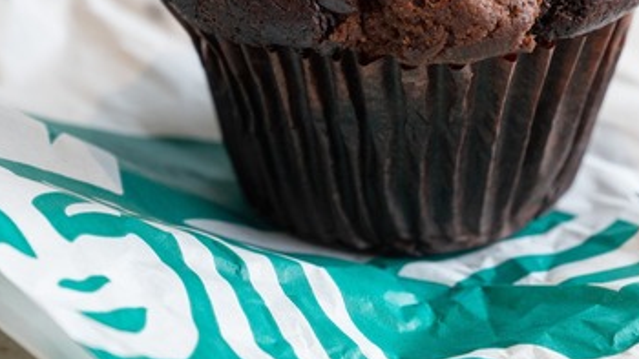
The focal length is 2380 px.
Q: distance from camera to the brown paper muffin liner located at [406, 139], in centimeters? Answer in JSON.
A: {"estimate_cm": 38.6}
